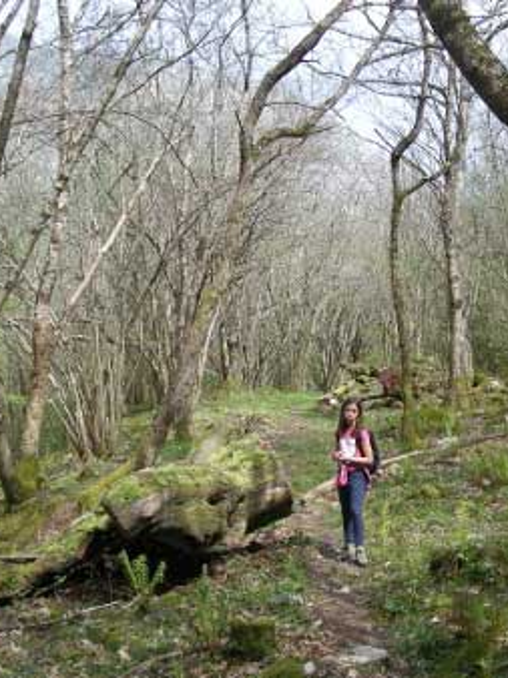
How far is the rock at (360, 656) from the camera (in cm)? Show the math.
Edges: (339, 656), (387, 654)
Physical size ≈ 28.6 cm
Size in the image = √((387 - 339)² + (656 - 654)²) = 48 px
Focal length ≈ 820 px
Depth = focal length × physical size / size in the image = 820 × 28.6 / 48 = 488.6 cm
